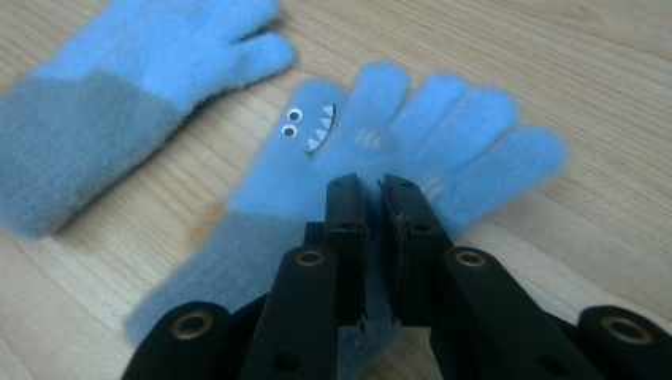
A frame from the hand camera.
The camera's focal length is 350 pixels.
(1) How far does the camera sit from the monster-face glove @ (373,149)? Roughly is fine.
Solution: 11 centimetres
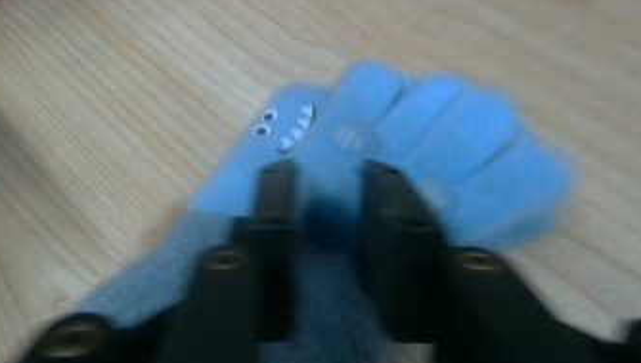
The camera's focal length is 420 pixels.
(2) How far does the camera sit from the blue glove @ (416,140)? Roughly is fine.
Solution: 11 centimetres
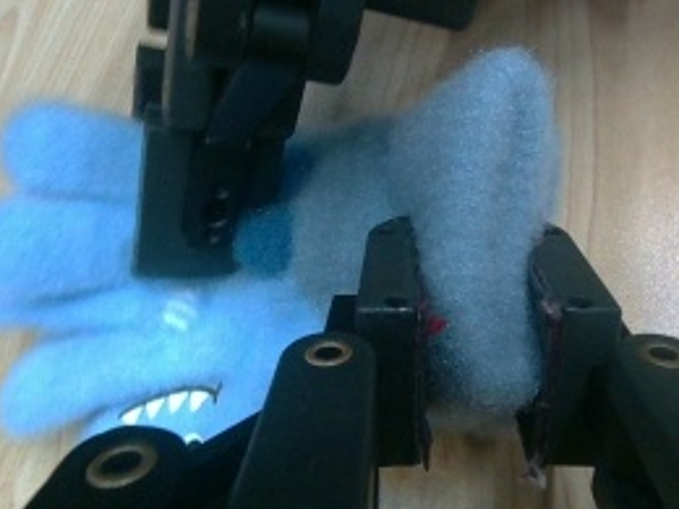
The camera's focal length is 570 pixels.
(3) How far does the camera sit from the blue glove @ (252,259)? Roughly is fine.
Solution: 11 centimetres
